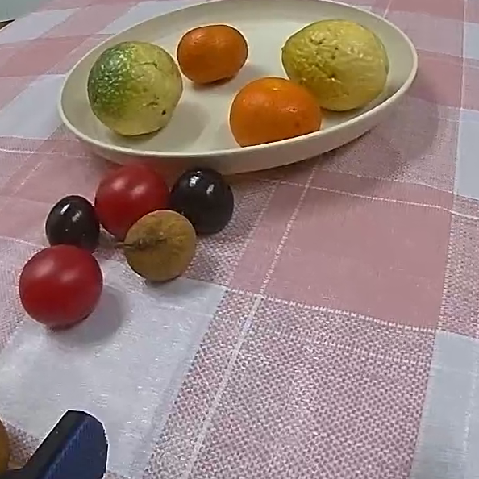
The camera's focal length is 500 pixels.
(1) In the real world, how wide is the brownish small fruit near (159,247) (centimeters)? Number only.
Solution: 2.6
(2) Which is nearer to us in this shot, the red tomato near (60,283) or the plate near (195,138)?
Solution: red tomato
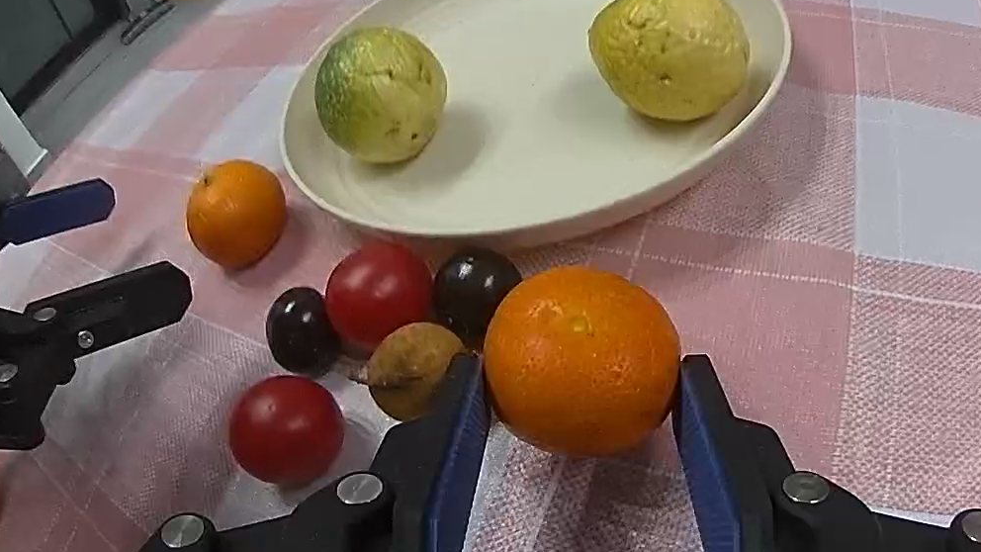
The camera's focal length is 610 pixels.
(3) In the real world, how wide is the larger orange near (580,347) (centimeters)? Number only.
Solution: 3.7
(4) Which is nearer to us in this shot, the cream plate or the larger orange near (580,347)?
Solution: larger orange
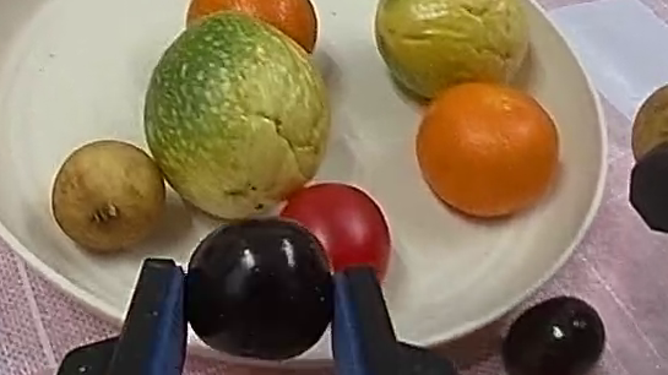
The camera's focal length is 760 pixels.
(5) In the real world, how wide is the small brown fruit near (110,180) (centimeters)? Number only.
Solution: 2.8
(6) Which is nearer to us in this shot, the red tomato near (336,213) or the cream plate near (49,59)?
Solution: red tomato
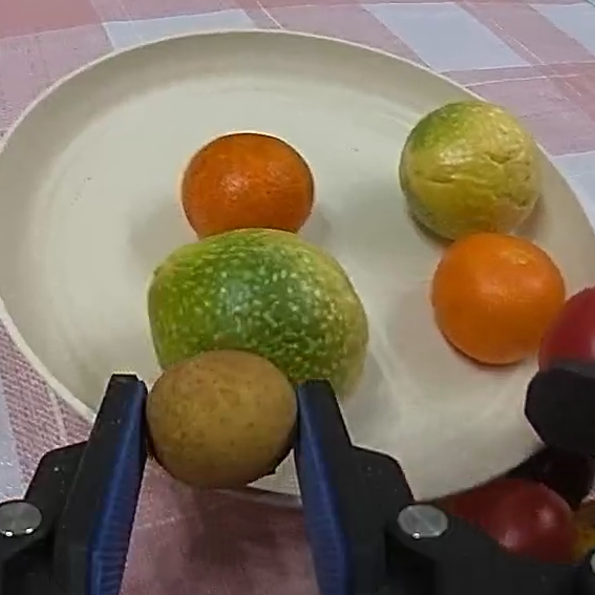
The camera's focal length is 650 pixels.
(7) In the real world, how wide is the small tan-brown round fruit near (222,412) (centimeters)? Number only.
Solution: 2.6
